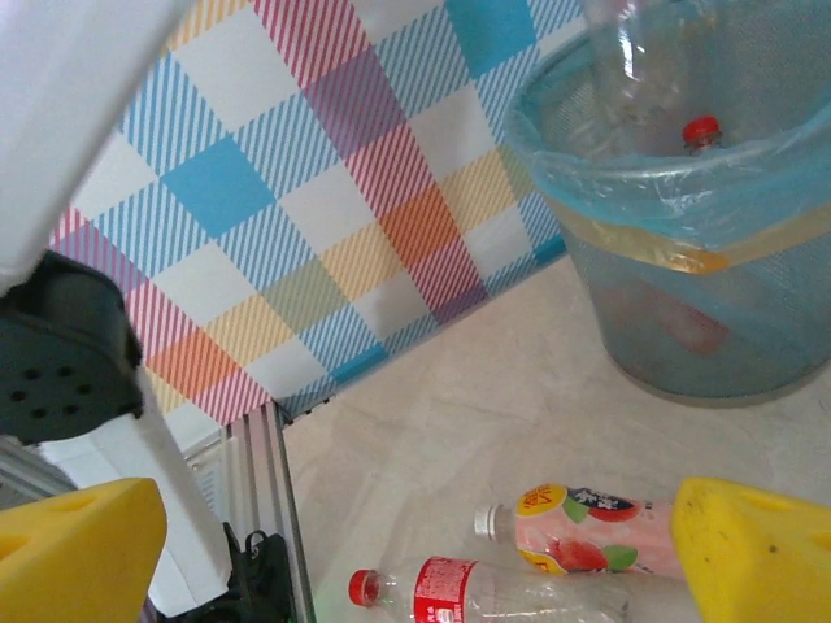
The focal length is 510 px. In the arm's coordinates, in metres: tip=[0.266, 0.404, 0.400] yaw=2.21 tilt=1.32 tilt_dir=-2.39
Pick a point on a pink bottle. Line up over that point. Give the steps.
Pink bottle: pixel (597, 530)
Spot straight below the gripper: below the picture
Error right in the picture ≈ 0.015 m
Error up in the picture ≈ 0.129 m
Picture right, in the arm's axes = (cos(yaw), sin(yaw)) = (cos(2.21), sin(2.21)) = (-0.597, 0.803)
Picture up, in the arm's axes = (-sin(yaw), cos(yaw)) = (-0.803, -0.597)
Move = error right × picture right + error up × picture up = 0.015 × (-0.597, 0.803) + 0.129 × (-0.803, -0.597) = (-0.113, -0.065) m
Goal = tip + move = (0.266, 0.404) + (-0.113, -0.065) = (0.153, 0.339) m
Distance to move = √((-0.113)² + (-0.065)²) = 0.130 m
Lined up before the move (within 0.02 m)? 0.130 ≥ 0.02, so no
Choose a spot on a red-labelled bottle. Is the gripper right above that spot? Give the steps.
Red-labelled bottle: pixel (455, 598)
Spot straight below the gripper: below the picture
Error right in the picture ≈ -0.102 m
Error up in the picture ≈ 0.099 m
Picture right, in the arm's axes = (cos(yaw), sin(yaw)) = (cos(2.21), sin(2.21)) = (-0.597, 0.803)
Picture up, in the arm's axes = (-sin(yaw), cos(yaw)) = (-0.803, -0.597)
Move = error right × picture right + error up × picture up = -0.102 × (-0.597, 0.803) + 0.099 × (-0.803, -0.597) = (-0.019, -0.141) m
Goal = tip + move = (0.266, 0.404) + (-0.019, -0.141) = (0.247, 0.263) m
Distance to move = √((-0.019)² + (-0.141)²) = 0.142 m
Lined up (within 0.02 m)? 0.142 ≥ 0.02, so no
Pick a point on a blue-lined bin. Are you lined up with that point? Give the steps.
Blue-lined bin: pixel (688, 234)
Spot straight below the gripper: below the picture
Error right in the picture ≈ 0.120 m
Error up in the picture ≈ 0.208 m
Picture right, in the arm's axes = (cos(yaw), sin(yaw)) = (cos(2.21), sin(2.21)) = (-0.597, 0.803)
Picture up, in the arm's axes = (-sin(yaw), cos(yaw)) = (-0.803, -0.597)
Move = error right × picture right + error up × picture up = 0.120 × (-0.597, 0.803) + 0.208 × (-0.803, -0.597) = (-0.239, -0.028) m
Goal = tip + move = (0.266, 0.404) + (-0.239, -0.028) = (0.027, 0.376) m
Distance to move = √((-0.239)² + (-0.028)²) = 0.241 m
Lined up (within 0.02 m)? 0.241 ≥ 0.02, so no
